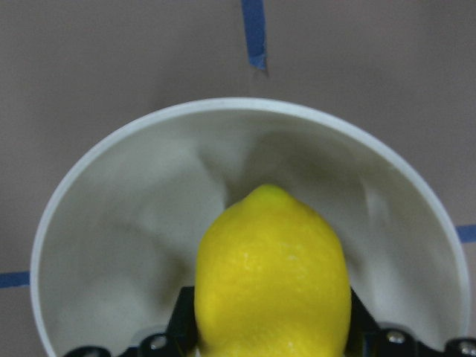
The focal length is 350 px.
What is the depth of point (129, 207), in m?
0.157
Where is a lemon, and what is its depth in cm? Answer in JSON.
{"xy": [273, 286], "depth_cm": 11.5}
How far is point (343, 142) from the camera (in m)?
0.138
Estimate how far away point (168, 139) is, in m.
0.140
